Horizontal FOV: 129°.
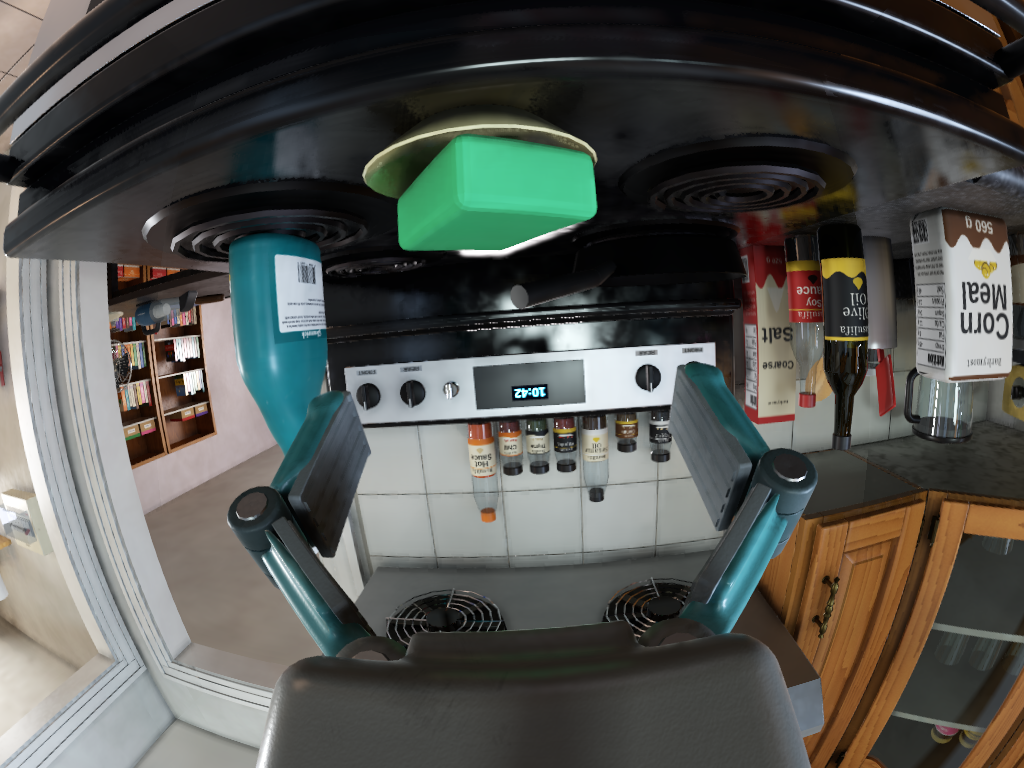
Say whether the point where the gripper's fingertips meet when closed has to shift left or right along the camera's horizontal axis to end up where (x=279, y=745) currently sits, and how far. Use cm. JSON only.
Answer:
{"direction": "left", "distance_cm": 3.0}

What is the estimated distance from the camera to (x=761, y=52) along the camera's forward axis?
0.143 meters

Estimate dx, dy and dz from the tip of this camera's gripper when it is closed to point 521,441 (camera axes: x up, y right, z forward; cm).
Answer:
(-9.7, 1.6, 69.1)

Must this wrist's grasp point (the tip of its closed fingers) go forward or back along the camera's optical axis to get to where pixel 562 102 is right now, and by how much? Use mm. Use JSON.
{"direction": "forward", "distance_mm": 45}

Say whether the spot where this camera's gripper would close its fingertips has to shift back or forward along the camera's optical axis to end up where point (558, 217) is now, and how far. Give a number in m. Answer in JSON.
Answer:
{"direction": "forward", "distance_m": 0.055}

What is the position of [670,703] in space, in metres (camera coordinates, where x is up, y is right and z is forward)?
(-0.037, 0.019, 0.042)

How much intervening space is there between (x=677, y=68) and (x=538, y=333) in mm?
623

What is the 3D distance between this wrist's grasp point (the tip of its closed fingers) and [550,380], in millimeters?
641

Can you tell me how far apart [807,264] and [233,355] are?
5.988 meters

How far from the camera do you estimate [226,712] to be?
1116 mm

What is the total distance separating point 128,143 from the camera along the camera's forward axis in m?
0.168

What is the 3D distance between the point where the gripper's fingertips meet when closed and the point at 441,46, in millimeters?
152

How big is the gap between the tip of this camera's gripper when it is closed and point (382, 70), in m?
0.152

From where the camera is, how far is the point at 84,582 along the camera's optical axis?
0.964 m

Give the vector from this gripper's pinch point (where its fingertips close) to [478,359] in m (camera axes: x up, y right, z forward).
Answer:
(0.050, -0.058, 0.642)

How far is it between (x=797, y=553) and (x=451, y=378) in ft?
2.137

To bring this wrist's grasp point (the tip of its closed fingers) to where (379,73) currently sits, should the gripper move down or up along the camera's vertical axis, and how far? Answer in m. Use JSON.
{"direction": "up", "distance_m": 0.138}

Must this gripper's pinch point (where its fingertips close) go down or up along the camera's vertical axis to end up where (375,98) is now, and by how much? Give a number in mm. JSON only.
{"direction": "up", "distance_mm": 129}

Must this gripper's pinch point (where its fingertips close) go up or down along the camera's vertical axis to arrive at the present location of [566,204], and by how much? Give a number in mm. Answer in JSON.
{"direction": "up", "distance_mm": 85}

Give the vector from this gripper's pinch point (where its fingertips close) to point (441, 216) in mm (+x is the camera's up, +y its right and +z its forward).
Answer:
(79, -31, 49)
